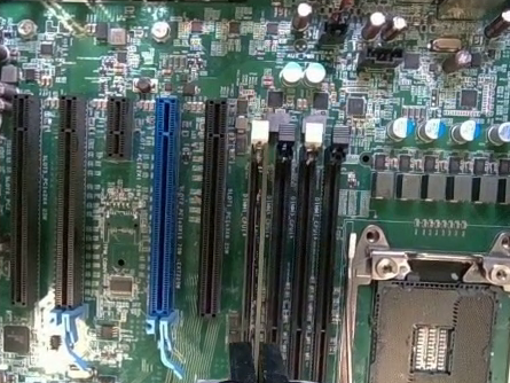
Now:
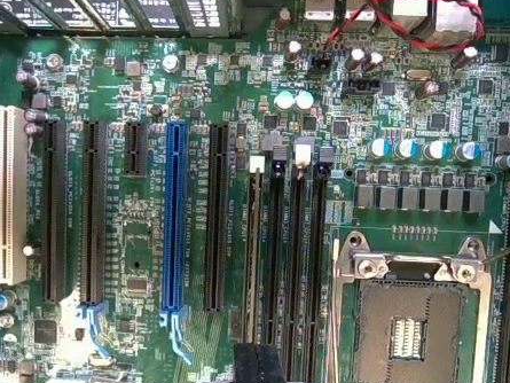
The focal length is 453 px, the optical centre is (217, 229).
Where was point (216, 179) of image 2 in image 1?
[212, 164]
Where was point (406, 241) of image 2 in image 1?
[430, 237]
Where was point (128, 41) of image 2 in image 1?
[112, 6]
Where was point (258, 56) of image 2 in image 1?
[261, 23]
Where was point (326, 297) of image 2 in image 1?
[338, 301]
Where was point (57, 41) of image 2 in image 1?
[31, 6]
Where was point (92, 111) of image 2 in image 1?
[70, 86]
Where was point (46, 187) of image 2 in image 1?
[16, 173]
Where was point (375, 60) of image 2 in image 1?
[398, 25]
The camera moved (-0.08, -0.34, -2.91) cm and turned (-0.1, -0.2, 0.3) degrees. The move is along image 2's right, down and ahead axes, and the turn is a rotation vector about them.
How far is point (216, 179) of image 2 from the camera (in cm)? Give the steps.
Match in image 1: (212, 164)
Lens distortion: small
With the camera's turn undone = (212, 164) rotated by (0.1, 0.2, -0.3) degrees = (213, 163)
Parallax in y = 163 - 179 = -16 px
Pixels from centre = 163 - 229 = -66 px
Depth = (focal length * move down - pixels from centre * move ahead) / parallax = (453 * (-0.34) - (-66) * (-2.91)) / (-16) = (-154.02 - 192.06) / (-16) = -346.08 / (-16) = 21.6 cm
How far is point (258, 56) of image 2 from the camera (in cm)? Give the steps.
Match in image 1: (261, 23)
Lens distortion: small
With the camera's turn undone = (261, 23) rotated by (0.1, 0.2, -0.3) degrees = (262, 22)
Parallax in y = 22 - 56 = -34 px
Pixels from centre = 22 - 229 = -207 px
Depth = (focal length * move down - pixels from centre * move ahead) / parallax = (453 * (-0.34) - (-207) * (-2.91)) / (-34) = (-154.02 - 602.37) / (-34) = -756.39 / (-34) = 22.2 cm
